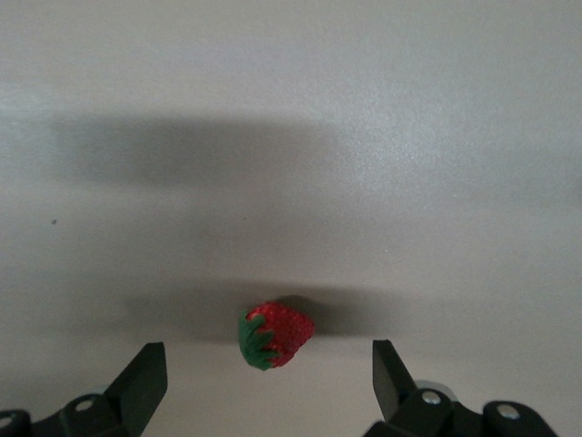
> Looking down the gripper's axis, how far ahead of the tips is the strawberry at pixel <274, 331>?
0.008 m
